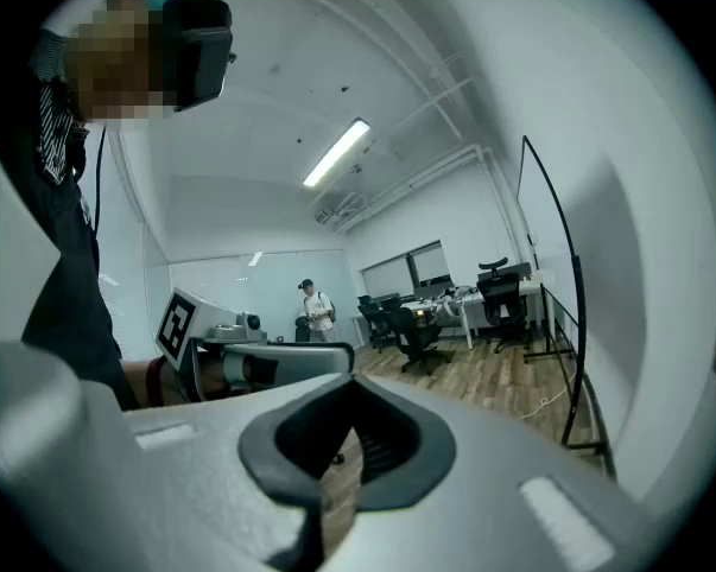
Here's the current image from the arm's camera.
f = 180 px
point (x=430, y=304) distance to camera:
2.6 m.
farther target (point (x=339, y=126), point (x=480, y=197)):
Point (x=480, y=197).
point (x=320, y=328) depth (from camera):
2.5 m.
